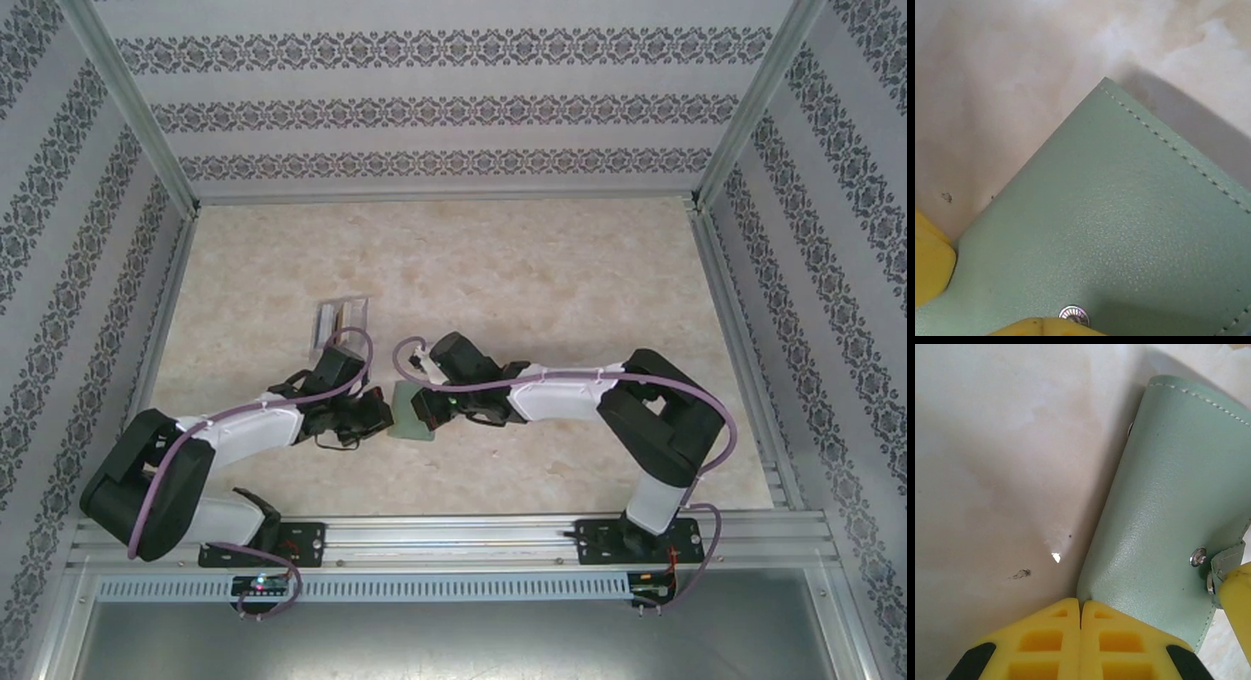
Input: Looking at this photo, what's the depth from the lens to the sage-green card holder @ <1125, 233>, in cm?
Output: about 10.0 cm
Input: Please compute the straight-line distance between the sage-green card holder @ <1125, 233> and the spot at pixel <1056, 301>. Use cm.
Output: about 2.6 cm
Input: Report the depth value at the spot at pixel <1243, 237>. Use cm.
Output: about 8.9 cm
